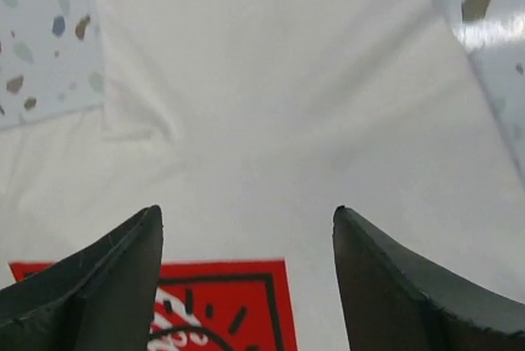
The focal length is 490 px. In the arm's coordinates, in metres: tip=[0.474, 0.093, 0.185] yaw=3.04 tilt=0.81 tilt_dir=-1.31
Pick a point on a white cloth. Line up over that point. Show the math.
White cloth: pixel (292, 83)
Spot straight below the gripper: (344, 157)
Error right in the picture ≈ -0.035 m
Error up in the picture ≈ 0.047 m
Picture right, in the arm's axes = (cos(yaw), sin(yaw)) = (cos(3.04), sin(3.04)) = (-0.995, 0.101)
Picture up, in the arm's axes = (-sin(yaw), cos(yaw)) = (-0.101, -0.995)
Move = error right × picture right + error up × picture up = -0.035 × (-0.995, 0.101) + 0.047 × (-0.101, -0.995) = (0.030, -0.050) m
Goal = tip + move = (0.474, 0.093) + (0.030, -0.050) = (0.504, 0.043) m
Length of the move = √(0.030² + (-0.050)²) = 0.058 m
Lined up already (within 0.02 m)? 0.058 ≥ 0.02, so no
